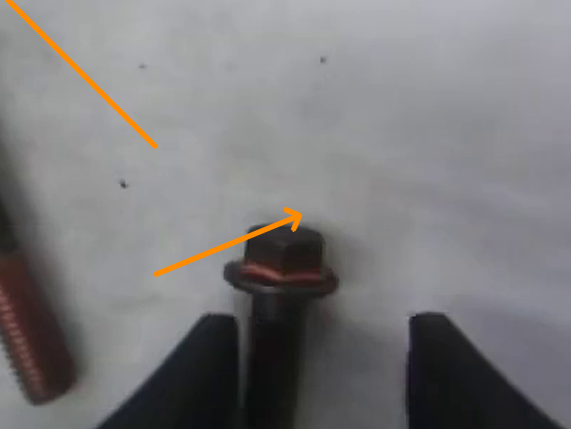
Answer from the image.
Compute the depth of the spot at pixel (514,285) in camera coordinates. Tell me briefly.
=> About 136mm from the camera.
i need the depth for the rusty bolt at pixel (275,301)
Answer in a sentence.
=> The rusty bolt at pixel (275,301) sits about 125mm away.
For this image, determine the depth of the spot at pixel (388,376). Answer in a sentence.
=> It's 138mm away.
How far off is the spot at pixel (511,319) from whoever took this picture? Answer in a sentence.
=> It's 137mm away.
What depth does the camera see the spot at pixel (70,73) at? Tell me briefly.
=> Depth: 133mm.
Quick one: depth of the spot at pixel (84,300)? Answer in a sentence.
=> That's 137mm.
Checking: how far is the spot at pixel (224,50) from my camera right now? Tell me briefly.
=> Estimated at 133mm.
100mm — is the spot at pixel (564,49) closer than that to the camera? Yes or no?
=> No.
